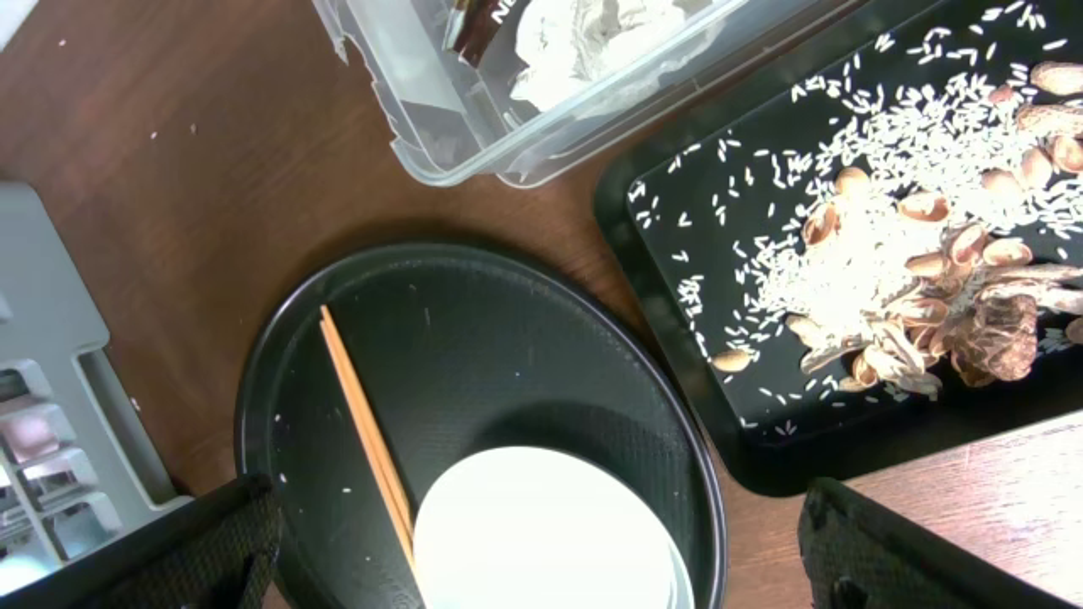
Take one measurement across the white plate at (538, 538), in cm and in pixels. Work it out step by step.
Real size ≈ 16.6 cm
Opposite edges: (415, 528), (664, 528)
Size in the image = 664 − 415 = 249 px
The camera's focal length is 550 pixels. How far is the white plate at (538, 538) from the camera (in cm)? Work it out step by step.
Depth = focal length × real size / size in the image = 550 × 16.6 / 249 = 36.7 cm
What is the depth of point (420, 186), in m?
0.352
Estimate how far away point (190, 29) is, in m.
0.399
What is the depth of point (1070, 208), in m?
0.238
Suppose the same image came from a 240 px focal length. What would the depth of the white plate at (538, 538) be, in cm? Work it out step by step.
Depth = focal length × real size / size in the image = 240 × 16.6 / 249 = 16.0 cm
